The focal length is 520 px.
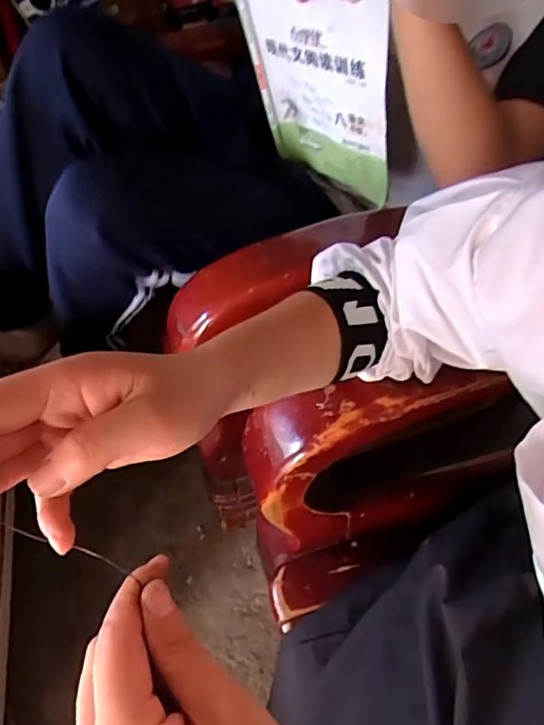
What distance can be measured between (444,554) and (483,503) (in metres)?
0.066

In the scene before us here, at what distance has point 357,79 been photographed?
582 mm

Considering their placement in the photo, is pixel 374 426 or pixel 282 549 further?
pixel 282 549

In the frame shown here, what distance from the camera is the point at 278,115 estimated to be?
0.730 meters

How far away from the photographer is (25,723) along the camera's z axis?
0.752m

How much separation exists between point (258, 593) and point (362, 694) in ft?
1.445

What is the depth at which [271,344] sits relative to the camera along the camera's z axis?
0.321 metres

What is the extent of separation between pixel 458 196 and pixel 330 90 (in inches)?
14.39

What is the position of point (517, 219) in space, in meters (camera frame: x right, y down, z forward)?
(0.128, -0.075, 0.275)

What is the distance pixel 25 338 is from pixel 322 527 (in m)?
0.622

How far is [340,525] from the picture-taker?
592mm

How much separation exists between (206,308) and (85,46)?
40.9 cm

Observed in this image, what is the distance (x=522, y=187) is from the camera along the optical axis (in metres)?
0.295

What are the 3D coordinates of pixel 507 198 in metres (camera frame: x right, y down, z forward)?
(0.134, -0.094, 0.299)

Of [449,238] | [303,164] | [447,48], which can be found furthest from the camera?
[303,164]

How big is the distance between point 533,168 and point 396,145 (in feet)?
1.435

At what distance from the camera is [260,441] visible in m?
0.476

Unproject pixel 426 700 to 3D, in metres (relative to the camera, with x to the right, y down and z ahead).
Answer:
(0.121, 0.266, 0.420)

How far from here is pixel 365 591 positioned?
1.966 ft

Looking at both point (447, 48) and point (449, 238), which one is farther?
point (447, 48)

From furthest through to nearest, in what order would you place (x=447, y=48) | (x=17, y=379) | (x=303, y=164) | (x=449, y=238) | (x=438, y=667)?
(x=303, y=164)
(x=447, y=48)
(x=438, y=667)
(x=449, y=238)
(x=17, y=379)

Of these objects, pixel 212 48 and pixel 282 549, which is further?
pixel 212 48

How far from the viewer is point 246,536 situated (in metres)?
0.938
